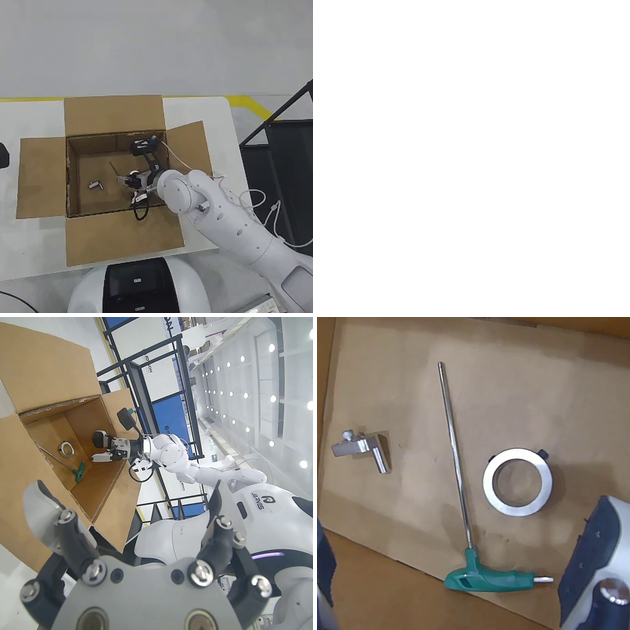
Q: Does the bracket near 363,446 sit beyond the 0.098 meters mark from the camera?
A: yes
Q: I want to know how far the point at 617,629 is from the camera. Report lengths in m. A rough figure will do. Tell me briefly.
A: It's about 0.07 meters away.
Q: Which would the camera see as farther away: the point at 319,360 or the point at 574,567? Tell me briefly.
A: the point at 319,360
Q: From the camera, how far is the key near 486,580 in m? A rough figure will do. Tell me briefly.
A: Somewhere near 0.22 meters.
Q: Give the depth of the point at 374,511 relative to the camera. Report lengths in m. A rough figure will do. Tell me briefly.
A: Close to 0.26 meters.
